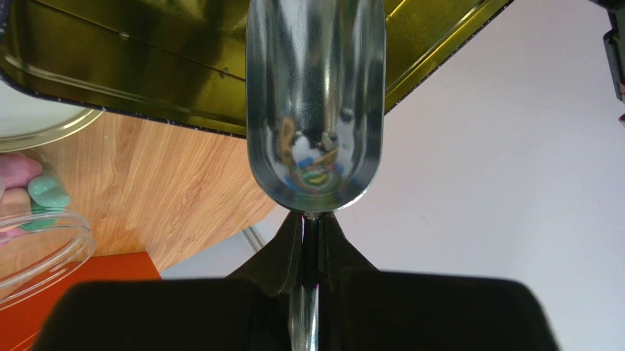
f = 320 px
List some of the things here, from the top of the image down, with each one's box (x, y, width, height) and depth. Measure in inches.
gold metal tin: [0, 109, 102, 44]; 7.0 in
pastel candy: [0, 153, 42, 36]; 6.4 in
pastel candy: [28, 171, 43, 37]; 6.7 in
pastel candy: [20, 201, 44, 31]; 6.8 in

